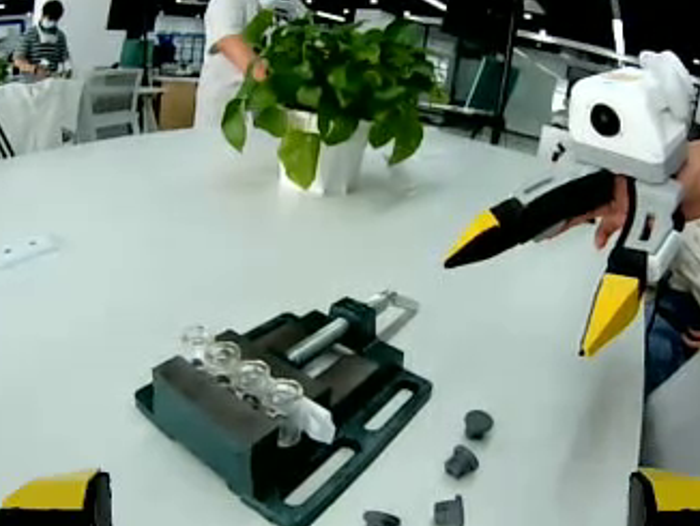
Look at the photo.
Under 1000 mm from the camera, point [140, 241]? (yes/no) Yes.
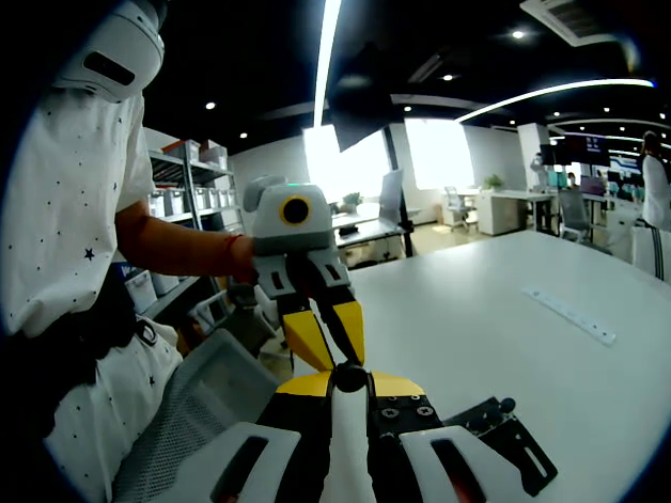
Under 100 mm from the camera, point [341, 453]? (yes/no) No.
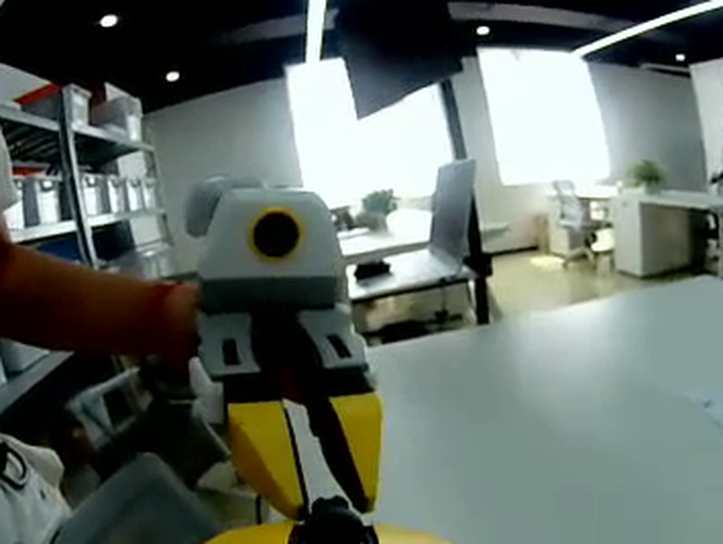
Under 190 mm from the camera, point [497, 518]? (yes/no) No.
